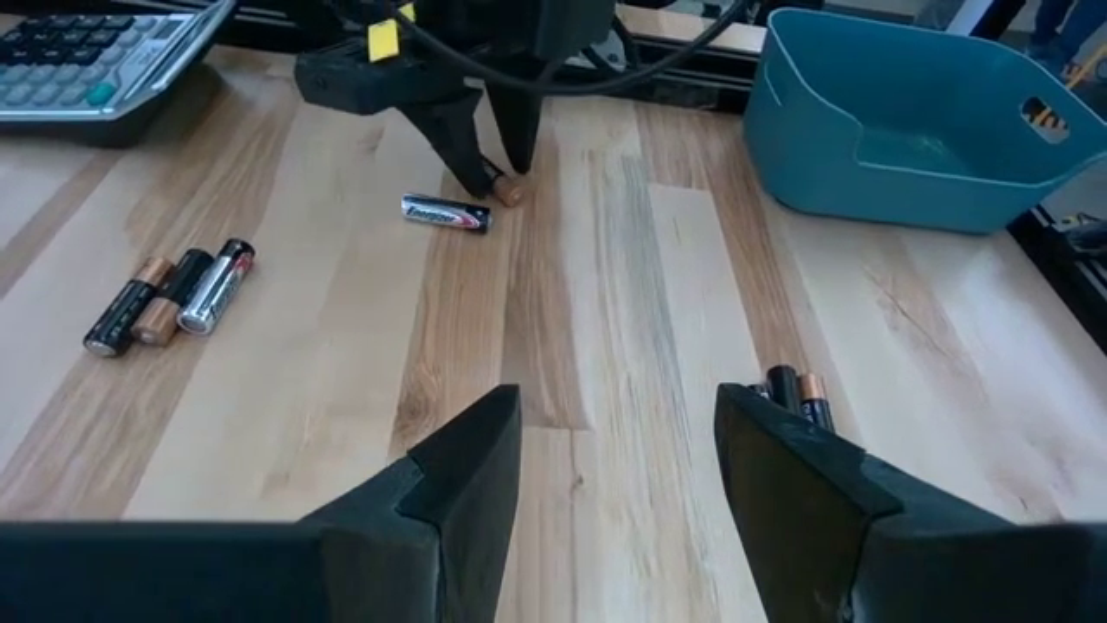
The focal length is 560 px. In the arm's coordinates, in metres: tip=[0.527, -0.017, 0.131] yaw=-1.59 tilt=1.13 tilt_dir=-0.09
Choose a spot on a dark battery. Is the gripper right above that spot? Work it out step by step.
Dark battery: at (109, 338)
Spot straight below the gripper: (542, 607)
Error right in the image ≈ -0.185 m
Error up in the image ≈ 0.088 m
Image right, in the arm's axes = (cos(yaw), sin(yaw)) = (cos(-1.59), sin(-1.59)) = (-0.019, -1.000)
Image up, in the arm's axes = (-sin(yaw), cos(yaw)) = (1.000, -0.019)
Move = error right × image right + error up × image up = -0.185 × (-0.019, -1.000) + 0.088 × (1.000, -0.019) = (0.092, 0.183) m
Goal = tip + move = (0.527, -0.017) + (0.092, 0.183) = (0.619, 0.166) m
Length of the move = √(0.092² + 0.183²) = 0.205 m
Lined up (within 0.02 m)? 0.205 ≥ 0.02, so no
